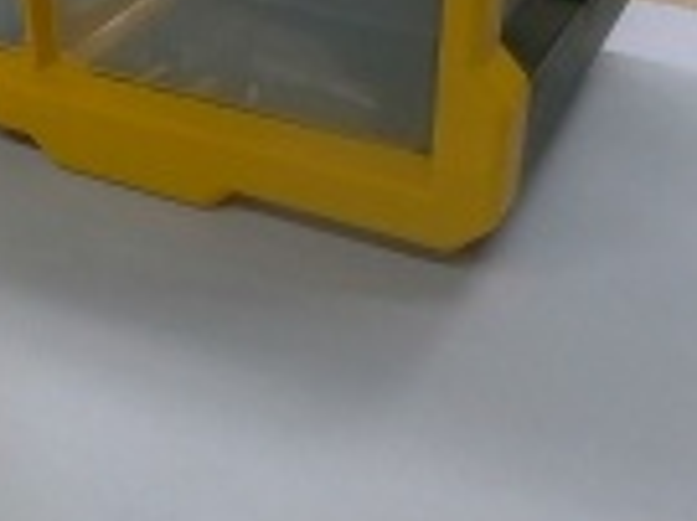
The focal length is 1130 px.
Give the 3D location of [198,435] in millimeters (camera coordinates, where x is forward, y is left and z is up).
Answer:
(234, 31, -36)

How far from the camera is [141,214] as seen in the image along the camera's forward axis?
0.973ft

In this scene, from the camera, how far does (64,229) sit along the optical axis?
0.290m

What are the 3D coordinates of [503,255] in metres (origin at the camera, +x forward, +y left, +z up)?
(0.287, -0.038, 0.002)

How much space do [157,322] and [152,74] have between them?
0.074 meters

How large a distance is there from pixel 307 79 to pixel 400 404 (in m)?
0.087

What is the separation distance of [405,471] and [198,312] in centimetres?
6.7

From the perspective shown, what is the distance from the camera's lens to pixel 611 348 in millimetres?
260

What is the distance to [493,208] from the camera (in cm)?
26.2

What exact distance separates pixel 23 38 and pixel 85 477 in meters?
0.143

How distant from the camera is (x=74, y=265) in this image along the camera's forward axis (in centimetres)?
27.8

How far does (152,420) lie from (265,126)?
0.086 m

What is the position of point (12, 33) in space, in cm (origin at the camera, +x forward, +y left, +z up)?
(31.3, 9.6, 6.5)

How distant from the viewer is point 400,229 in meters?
0.273

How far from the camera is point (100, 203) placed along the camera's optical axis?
0.986ft

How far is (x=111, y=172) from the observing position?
1.000ft

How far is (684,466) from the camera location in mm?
232

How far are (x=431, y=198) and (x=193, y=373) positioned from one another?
6.9 cm
